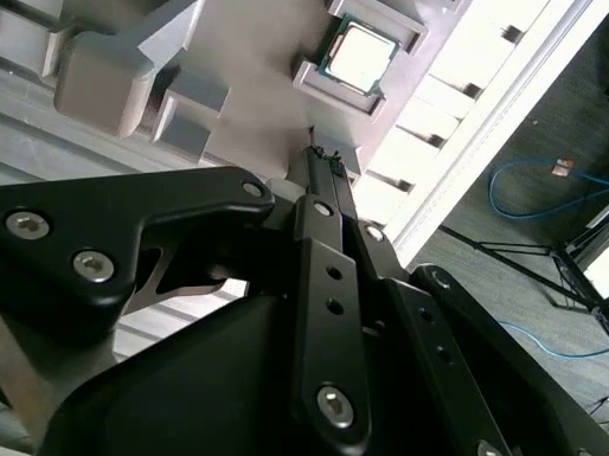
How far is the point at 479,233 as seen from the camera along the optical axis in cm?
141.5

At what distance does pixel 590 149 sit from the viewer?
4.127ft

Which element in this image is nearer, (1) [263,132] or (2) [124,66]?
(2) [124,66]

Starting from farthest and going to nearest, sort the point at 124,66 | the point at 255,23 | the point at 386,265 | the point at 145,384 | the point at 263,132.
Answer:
the point at 263,132
the point at 255,23
the point at 124,66
the point at 386,265
the point at 145,384

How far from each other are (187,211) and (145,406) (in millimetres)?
45

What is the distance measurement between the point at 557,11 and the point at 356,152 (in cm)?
14.5

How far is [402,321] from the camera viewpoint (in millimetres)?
92

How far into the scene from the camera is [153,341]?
43.5 cm

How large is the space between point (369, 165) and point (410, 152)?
0.098 feet

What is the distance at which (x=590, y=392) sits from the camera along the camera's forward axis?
179.1 cm

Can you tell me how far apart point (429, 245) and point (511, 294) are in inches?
13.18

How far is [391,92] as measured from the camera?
298 mm

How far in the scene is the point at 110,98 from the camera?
0.516 ft

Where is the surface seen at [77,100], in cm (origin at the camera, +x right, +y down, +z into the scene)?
(-7.9, -4.5, 15.7)

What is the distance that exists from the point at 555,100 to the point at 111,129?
49.64 inches

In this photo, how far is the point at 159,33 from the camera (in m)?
0.19

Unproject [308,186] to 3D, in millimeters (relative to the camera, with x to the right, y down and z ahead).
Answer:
(1, -12, 140)

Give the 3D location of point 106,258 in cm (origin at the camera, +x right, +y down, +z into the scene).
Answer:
(-3.2, 0.5, 7.4)

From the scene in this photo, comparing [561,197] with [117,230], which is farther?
[561,197]

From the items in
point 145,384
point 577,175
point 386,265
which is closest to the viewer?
point 145,384

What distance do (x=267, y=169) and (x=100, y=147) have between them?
0.12 metres

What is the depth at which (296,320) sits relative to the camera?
0.08m
